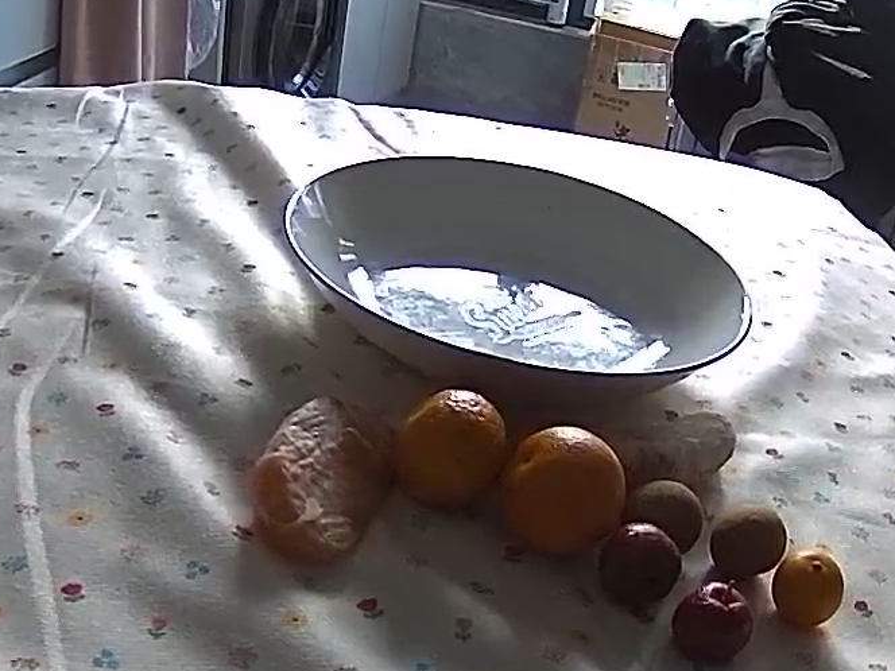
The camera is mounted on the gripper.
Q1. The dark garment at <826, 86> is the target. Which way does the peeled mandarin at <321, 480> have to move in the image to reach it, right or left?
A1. right

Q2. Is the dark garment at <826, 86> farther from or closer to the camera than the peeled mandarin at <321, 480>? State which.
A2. farther

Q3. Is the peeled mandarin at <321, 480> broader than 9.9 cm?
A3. no

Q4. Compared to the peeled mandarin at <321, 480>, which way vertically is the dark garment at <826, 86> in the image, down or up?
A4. up

